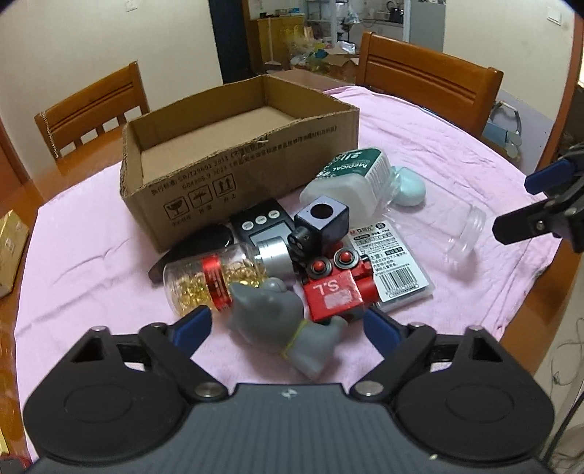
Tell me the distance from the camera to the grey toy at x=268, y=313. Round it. 6in.
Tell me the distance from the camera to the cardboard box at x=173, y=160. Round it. 13in.
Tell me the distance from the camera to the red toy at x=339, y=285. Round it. 7in.
